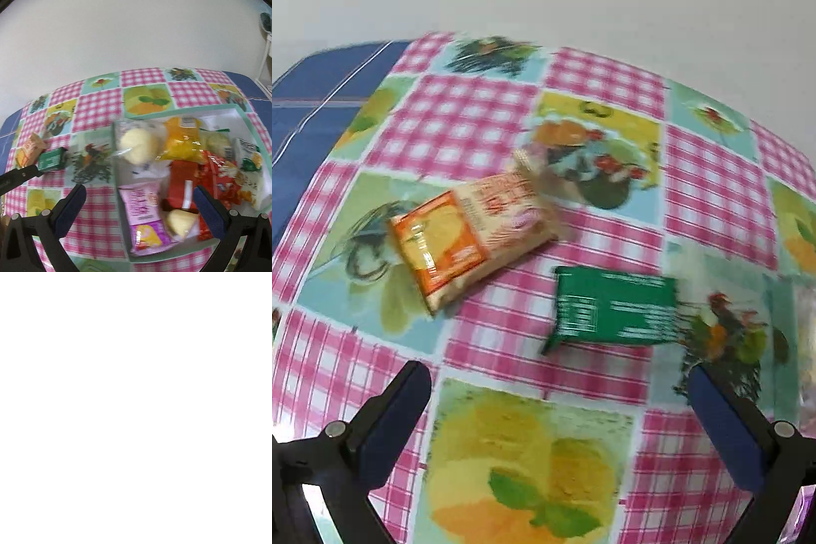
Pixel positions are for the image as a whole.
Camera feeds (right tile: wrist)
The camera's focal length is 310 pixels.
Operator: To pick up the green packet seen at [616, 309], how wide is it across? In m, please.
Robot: About 0.042m.
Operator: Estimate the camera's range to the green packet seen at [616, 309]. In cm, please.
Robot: About 16.3cm.
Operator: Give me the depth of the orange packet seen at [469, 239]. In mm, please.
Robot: About 162mm.
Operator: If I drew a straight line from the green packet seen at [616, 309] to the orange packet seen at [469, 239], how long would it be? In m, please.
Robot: About 0.088m.
